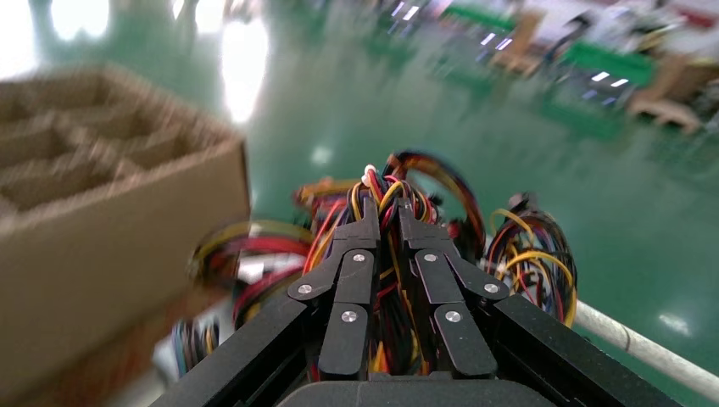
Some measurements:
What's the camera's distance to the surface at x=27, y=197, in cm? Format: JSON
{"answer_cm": 34}

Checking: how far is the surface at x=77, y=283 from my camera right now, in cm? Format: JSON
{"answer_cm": 29}

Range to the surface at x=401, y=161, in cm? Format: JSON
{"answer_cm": 33}

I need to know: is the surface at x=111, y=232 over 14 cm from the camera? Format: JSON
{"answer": true}

